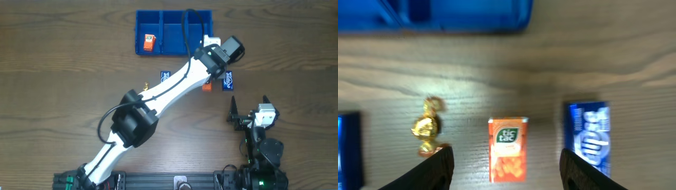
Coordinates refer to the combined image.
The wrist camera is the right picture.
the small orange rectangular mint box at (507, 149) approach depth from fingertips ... 57 millimeters
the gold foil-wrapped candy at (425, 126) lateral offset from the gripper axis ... Left: 82 millimeters
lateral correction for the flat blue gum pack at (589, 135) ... Right
